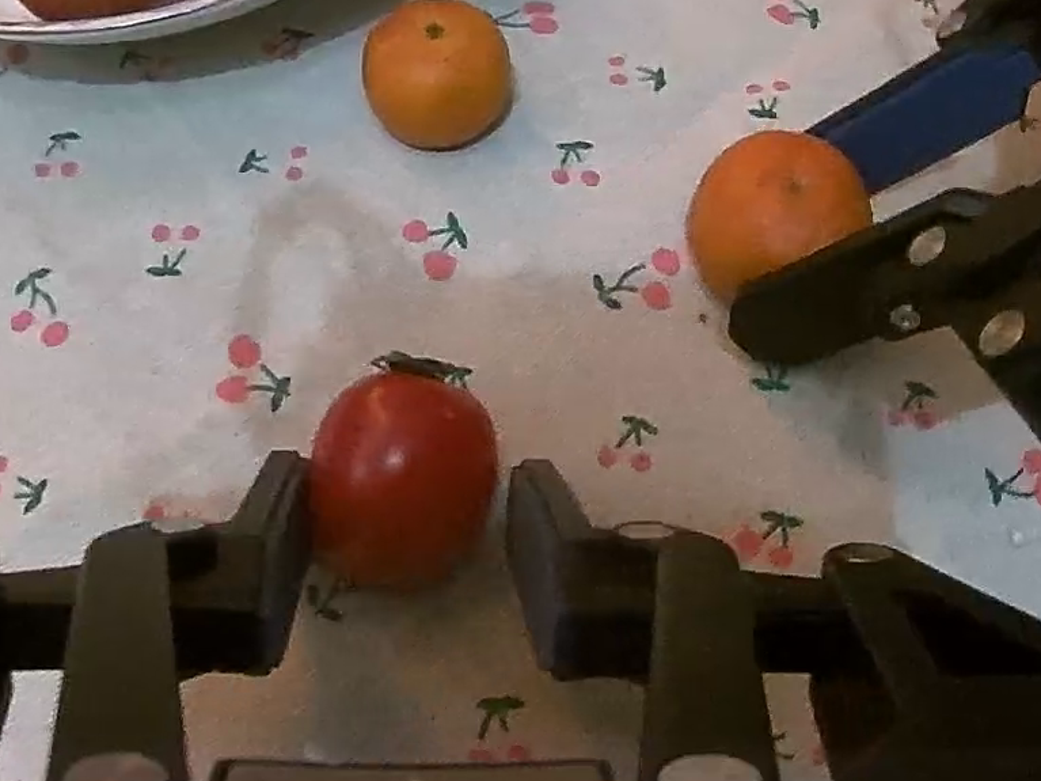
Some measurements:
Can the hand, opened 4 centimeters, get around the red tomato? Yes
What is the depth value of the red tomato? Maybe 14.4 centimeters.
